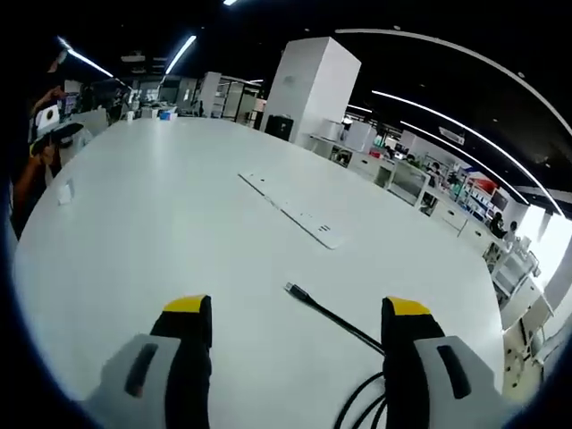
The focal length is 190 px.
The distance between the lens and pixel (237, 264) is twenty centimetres.
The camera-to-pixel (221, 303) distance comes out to sixteen centimetres.
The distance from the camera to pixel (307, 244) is twenty-eight centimetres.
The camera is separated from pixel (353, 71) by two hundred sixty-nine centimetres.
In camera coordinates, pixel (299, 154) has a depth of eighty-eight centimetres.
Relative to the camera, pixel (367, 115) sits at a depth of four hundred seventy-three centimetres.
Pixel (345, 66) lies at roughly two hundred fifty-four centimetres from the camera.
